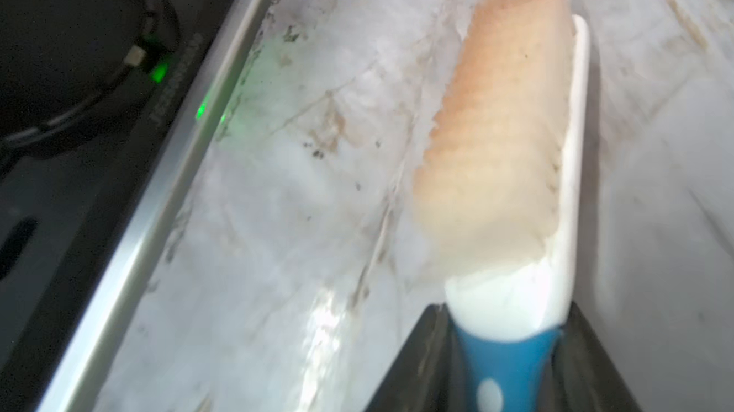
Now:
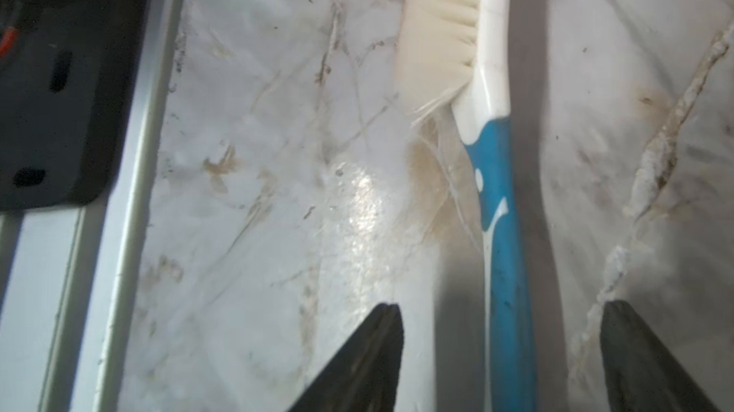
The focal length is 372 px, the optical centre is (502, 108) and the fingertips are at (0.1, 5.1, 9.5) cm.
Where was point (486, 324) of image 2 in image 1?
out of view
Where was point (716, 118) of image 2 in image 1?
out of view
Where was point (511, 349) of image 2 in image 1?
out of view
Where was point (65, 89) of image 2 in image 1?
[7, 279]
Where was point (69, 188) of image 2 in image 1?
out of view
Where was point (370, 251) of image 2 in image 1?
out of view
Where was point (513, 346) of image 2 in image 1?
out of view
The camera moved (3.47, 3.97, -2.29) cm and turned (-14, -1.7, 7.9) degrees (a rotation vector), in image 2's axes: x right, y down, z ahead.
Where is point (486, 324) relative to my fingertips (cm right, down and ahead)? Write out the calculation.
In image 1: out of view, so can't triangulate
Estimated depth ≈ 10.9 cm
Right of the camera ≈ -0.5 cm
Down from the camera ≈ 5.9 cm
From the fingertips = (right, down, depth) - fingertips = (-0.5, 5.9, 10.9) - (0.1, 5.1, 9.5) = (-0.6, 0.8, 1.4) cm
Between the fingers? maybe
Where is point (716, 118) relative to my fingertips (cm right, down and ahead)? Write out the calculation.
In image 1: out of view, so can't triangulate
Estimated depth ≈ 12.7 cm
Right of the camera = (x - centre x) * depth / focal length = (716 - 502) * 12.7 / 372 = 7.3 cm
Down from the camera = (y - centre y) * depth / focal length = (118 - 108) * 12.7 / 372 = 0.3 cm
From the fingertips = (right, down, depth) - fingertips = (7.3, 0.3, 12.7) - (0.1, 5.1, 9.5) = (7.2, -4.8, 3.2) cm
Between the fingers? no
